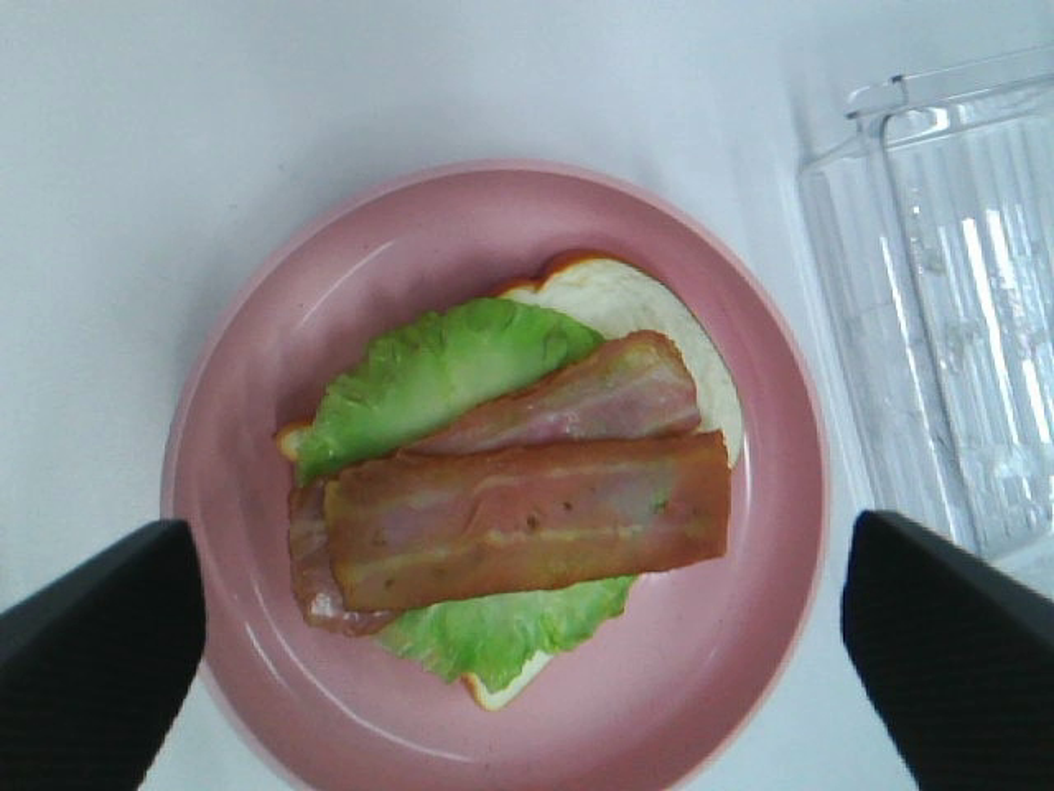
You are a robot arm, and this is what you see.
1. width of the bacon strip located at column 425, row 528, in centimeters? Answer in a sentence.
The width across the bacon strip located at column 425, row 528 works out to 4.3 centimeters.
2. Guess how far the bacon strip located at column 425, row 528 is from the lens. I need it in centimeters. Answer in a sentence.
The bacon strip located at column 425, row 528 lies at roughly 23.6 centimeters from the camera.
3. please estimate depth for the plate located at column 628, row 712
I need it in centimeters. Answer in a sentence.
In this image, the depth of the plate located at column 628, row 712 is roughly 27.8 centimeters.
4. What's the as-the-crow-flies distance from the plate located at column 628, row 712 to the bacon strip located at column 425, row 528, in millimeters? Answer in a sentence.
The 3D distance between the plate located at column 628, row 712 and the bacon strip located at column 425, row 528 comes to 104 millimeters.
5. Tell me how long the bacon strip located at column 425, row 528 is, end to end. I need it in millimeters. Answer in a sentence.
Measured along its longest side, the bacon strip located at column 425, row 528 is about 126 millimeters.
